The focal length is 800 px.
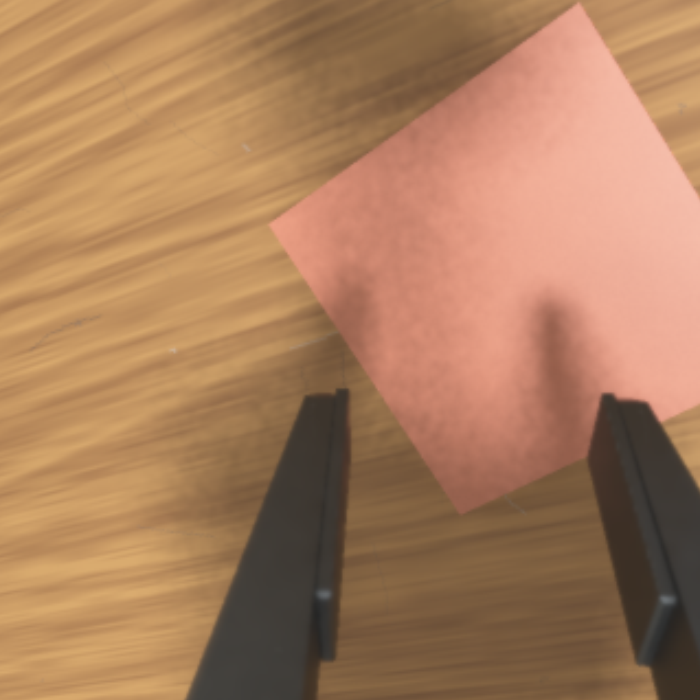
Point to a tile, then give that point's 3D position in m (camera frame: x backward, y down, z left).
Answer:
(529, 268), at (-0.143, -0.015, -0.033)

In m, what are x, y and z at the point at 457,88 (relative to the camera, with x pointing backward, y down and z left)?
(-0.142, -0.047, -0.020)

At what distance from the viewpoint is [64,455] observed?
203mm

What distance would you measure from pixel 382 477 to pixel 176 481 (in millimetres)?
52

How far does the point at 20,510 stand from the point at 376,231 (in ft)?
0.413

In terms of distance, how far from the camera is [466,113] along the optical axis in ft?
0.452

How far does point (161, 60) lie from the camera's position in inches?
6.30

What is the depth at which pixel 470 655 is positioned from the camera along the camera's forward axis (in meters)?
0.180

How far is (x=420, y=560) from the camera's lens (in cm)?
17.7

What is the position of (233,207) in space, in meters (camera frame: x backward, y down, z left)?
(-0.165, -0.030, 0.024)

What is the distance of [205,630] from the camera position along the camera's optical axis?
205mm

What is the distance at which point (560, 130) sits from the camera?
0.437 feet

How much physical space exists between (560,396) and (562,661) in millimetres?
63

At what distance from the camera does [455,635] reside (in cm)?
18.0
